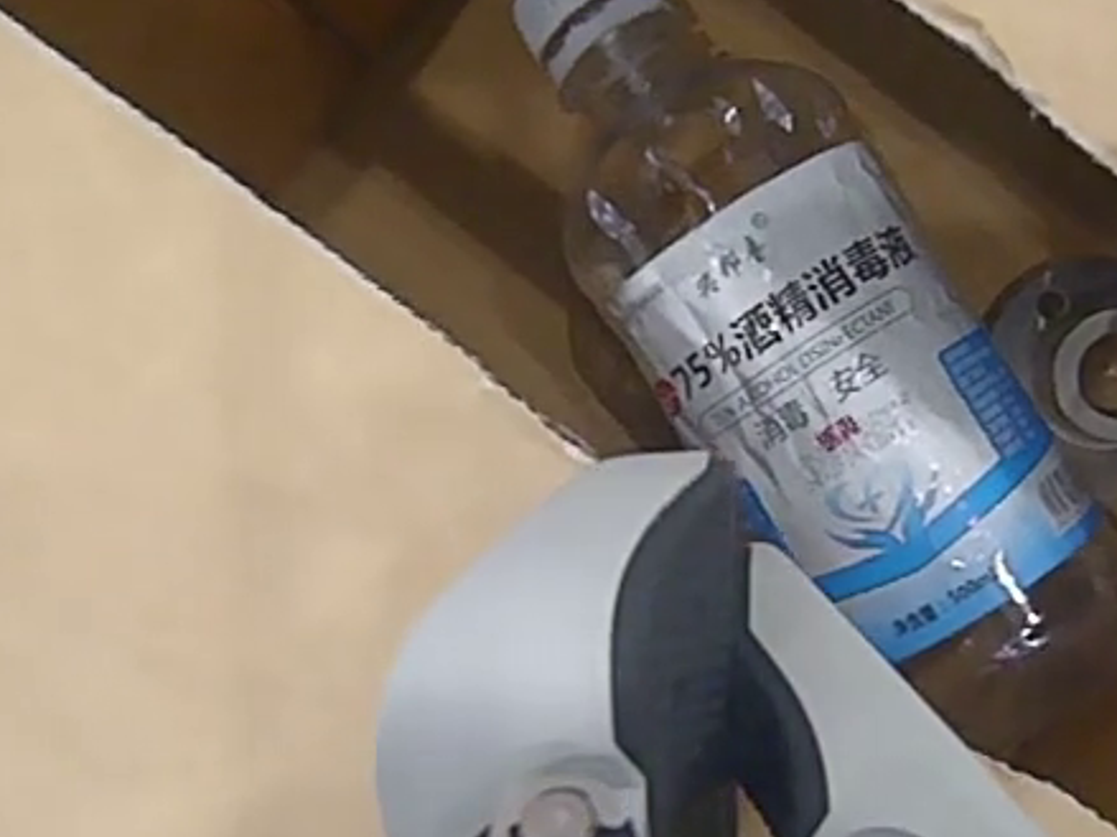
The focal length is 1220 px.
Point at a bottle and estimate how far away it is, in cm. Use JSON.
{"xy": [754, 258], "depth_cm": 22.6}
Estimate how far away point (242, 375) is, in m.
0.136
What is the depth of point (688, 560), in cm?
10.2
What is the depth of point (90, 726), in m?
0.138
